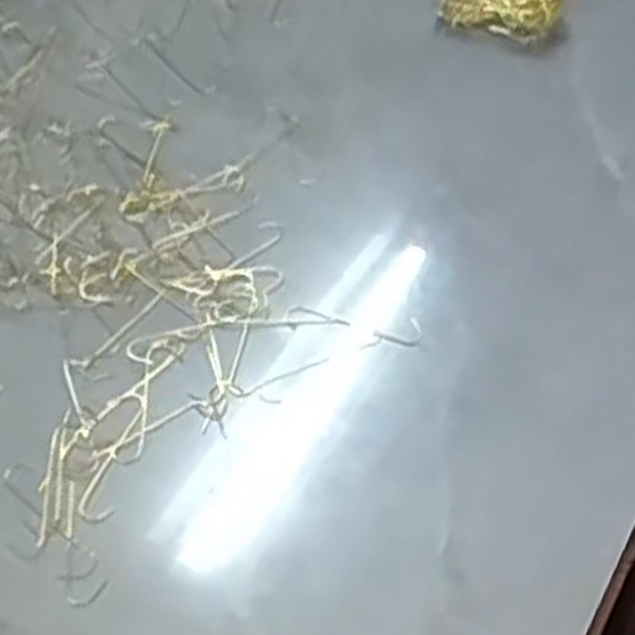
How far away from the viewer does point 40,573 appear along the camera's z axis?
15.51 inches

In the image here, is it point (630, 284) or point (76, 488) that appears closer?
point (76, 488)

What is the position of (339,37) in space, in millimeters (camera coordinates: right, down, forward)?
(16, -157, 607)

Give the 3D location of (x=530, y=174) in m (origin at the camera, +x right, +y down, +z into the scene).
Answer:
(0.110, -0.072, 0.516)

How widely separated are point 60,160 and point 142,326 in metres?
0.130

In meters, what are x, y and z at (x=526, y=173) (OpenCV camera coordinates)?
(0.108, -0.073, 0.517)

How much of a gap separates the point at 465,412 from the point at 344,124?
199mm

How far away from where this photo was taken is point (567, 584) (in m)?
0.371

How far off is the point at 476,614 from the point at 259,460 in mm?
112

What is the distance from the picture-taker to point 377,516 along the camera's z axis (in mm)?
394

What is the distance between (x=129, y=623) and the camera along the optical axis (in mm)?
374

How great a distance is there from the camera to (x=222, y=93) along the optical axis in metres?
0.583

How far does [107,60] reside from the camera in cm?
61.0

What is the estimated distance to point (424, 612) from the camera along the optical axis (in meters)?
0.364

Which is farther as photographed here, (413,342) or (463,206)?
(463,206)

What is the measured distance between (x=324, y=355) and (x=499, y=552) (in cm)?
12.3

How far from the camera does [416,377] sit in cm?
44.3

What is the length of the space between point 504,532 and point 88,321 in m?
0.217

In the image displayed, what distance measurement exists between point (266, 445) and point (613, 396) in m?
0.154

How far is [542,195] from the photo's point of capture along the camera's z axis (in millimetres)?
508
